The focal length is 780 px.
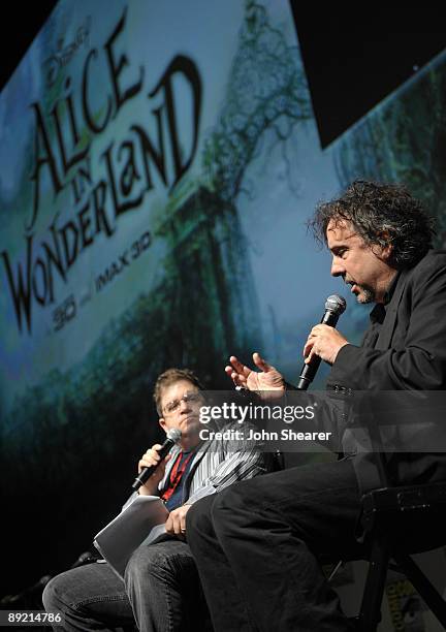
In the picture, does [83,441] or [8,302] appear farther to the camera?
[8,302]

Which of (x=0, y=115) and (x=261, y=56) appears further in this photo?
(x=0, y=115)

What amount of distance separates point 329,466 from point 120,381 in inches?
92.1

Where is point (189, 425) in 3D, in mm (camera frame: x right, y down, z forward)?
(-99, 326, 2297)

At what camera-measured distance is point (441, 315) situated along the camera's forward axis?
61.1 inches

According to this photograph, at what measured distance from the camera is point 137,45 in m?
4.05

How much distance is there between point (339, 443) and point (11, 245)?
387cm

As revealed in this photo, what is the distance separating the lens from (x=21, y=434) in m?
4.80

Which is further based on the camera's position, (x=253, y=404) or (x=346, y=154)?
(x=346, y=154)

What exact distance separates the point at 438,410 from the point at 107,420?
260 centimetres

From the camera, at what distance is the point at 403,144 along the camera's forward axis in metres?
2.41

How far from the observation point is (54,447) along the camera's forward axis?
14.4ft

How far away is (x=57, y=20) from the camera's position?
487 cm

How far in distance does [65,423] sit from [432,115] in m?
2.77

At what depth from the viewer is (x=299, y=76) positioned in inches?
113

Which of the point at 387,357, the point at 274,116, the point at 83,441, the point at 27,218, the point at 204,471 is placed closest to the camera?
the point at 387,357

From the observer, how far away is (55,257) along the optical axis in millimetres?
4723

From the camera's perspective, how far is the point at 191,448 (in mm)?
2363

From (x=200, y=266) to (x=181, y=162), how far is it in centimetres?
57

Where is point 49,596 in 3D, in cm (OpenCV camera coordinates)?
(-51, 83, 229)

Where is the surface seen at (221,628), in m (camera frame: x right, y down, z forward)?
(0.00, 0.65, 1.61)

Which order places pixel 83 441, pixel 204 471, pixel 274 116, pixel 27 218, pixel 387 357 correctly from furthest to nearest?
pixel 27 218
pixel 83 441
pixel 274 116
pixel 204 471
pixel 387 357

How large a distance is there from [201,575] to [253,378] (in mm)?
460
